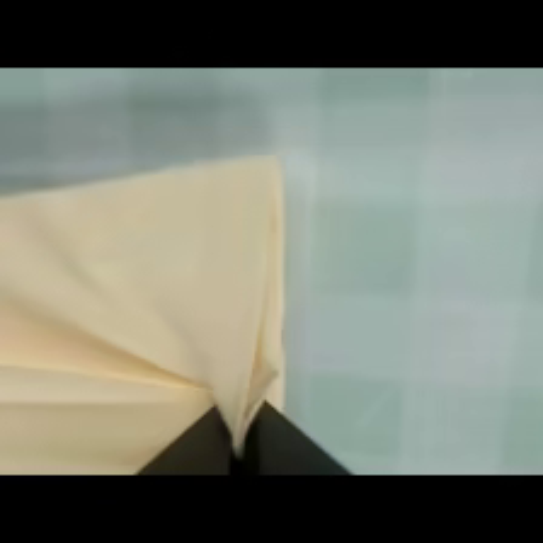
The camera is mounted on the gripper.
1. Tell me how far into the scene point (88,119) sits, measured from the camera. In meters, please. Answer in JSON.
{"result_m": 0.240}
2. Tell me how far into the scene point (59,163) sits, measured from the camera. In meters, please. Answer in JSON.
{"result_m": 0.252}
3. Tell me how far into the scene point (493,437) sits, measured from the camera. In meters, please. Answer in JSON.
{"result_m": 0.244}
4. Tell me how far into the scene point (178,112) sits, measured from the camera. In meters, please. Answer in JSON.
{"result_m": 0.229}
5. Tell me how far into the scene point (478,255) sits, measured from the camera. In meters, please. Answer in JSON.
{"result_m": 0.219}
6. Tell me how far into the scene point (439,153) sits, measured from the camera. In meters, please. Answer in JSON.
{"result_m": 0.209}
